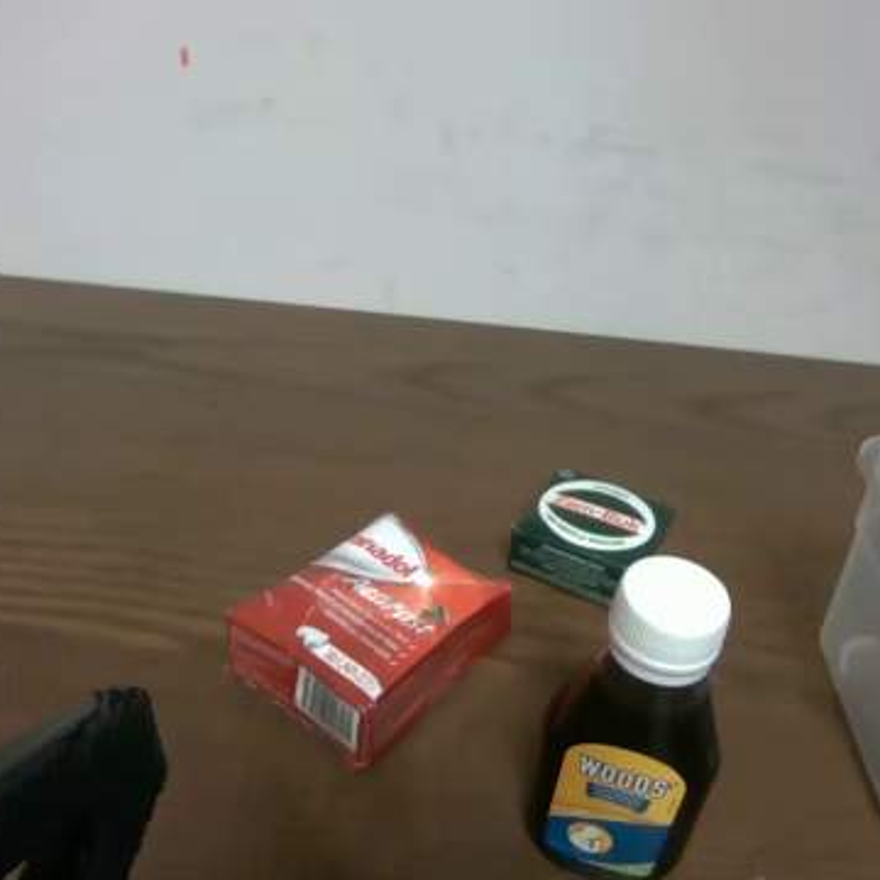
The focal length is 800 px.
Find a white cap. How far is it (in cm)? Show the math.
Pixel: (671, 607)
Edges: (648, 679), (688, 561)
Size in pixels = √((688 - 648)² + (679 - 561)²) = 125 px
Actual size ≈ 3.3 cm
Distance = focal length · actual size / size in pixels = 800 · 3.3 / 125 = 21.1 cm
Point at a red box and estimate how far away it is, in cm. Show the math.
Pixel: (355, 639)
Edges: (285, 703), (439, 554)
Size in pixels = √((439 - 285)² + (703 - 554)²) = 214 px
Actual size ≈ 8.1 cm
Distance = focal length · actual size / size in pixels = 800 · 8.1 / 214 = 30.3 cm
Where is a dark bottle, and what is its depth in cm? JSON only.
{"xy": [627, 766], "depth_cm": 22.1}
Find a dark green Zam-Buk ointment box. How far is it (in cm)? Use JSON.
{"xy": [595, 526], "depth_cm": 37.1}
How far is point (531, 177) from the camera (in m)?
0.559
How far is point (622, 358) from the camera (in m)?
0.602
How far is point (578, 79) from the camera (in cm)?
52.6
